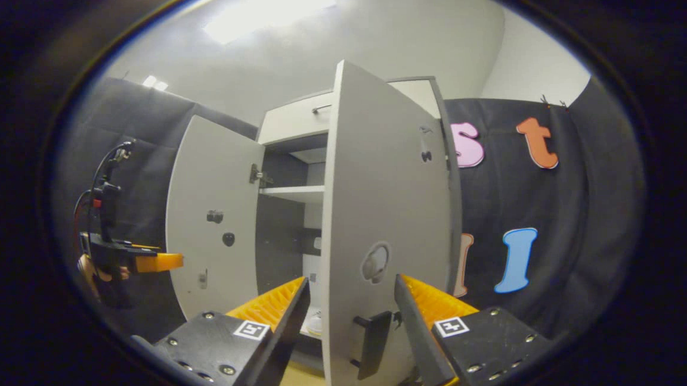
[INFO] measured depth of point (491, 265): 20.0 in
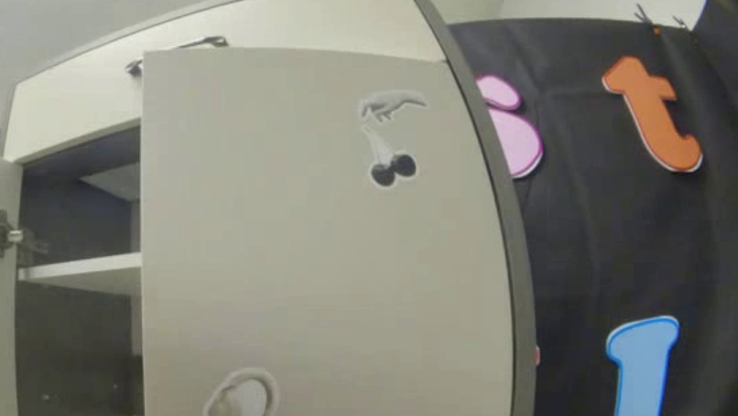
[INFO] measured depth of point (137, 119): 15.7 in
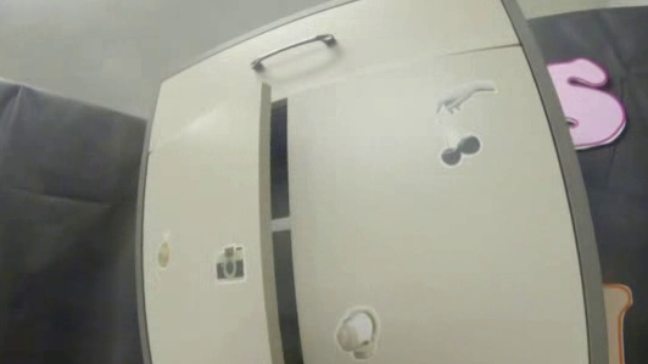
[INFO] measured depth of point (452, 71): 14.6 in
